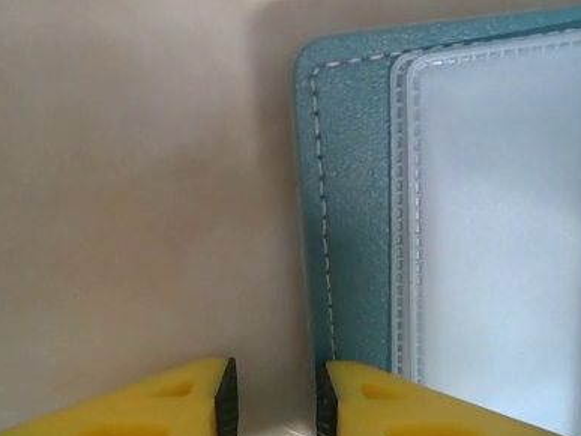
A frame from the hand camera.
Q: Quick one: depth of the spot at (101,349)?
A: About 8.9 centimeters from the camera.
Q: camera to the spot at (343,330) distance pls
A: I'd estimate 9.4 centimeters.
Q: In this photo, does the spot at (125,41) lie less than 10 centimeters from the point the shot was taken from?
A: Yes.
